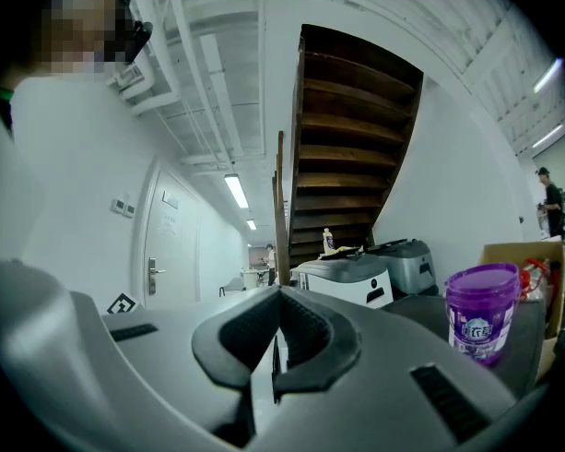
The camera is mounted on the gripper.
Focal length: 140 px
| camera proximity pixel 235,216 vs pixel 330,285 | pixel 330,285 |
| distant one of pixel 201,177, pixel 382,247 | pixel 201,177 |
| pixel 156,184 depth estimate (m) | 1.12 |
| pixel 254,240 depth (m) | 4.24 |
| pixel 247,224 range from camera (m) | 4.18 |
